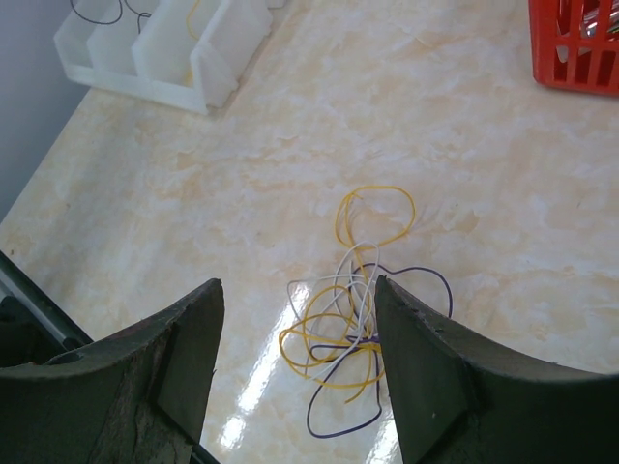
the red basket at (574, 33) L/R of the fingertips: right
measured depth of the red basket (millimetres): 256
